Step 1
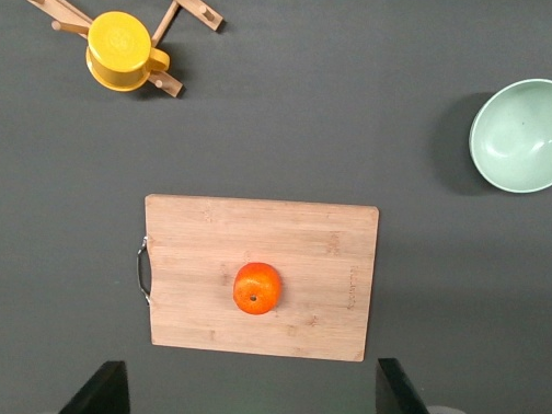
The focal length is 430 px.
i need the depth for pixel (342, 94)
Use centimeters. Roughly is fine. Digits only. 57
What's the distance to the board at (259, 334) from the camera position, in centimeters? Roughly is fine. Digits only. 64
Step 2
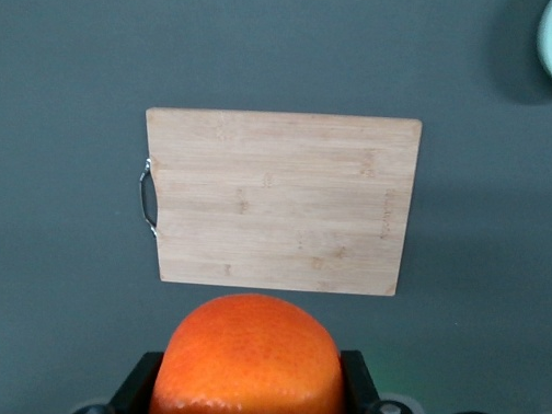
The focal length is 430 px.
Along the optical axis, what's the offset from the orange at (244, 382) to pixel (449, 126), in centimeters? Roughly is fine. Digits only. 40
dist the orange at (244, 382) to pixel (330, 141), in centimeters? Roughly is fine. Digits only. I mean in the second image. 43
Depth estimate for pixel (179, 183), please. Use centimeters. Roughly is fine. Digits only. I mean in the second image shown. 55
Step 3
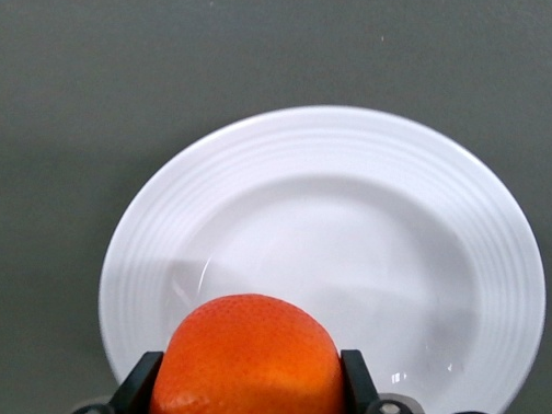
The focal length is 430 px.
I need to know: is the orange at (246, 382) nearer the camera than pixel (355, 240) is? yes
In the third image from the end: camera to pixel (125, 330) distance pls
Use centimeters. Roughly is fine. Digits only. 67
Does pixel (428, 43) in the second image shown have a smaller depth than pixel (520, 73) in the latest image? no
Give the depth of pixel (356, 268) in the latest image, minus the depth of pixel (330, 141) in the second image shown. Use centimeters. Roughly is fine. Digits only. -29
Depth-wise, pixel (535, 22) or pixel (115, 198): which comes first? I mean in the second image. pixel (535, 22)
